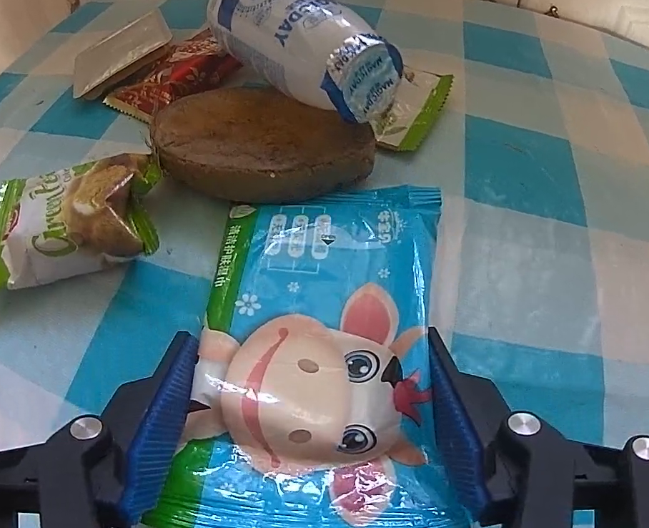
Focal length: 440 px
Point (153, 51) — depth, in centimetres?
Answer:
19.9cm.
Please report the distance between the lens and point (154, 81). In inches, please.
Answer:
7.3in.
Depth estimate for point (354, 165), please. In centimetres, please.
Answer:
15.0cm.
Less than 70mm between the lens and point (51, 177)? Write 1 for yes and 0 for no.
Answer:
0
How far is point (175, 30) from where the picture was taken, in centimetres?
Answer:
24.9cm.
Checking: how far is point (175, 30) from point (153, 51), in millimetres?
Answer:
66mm.
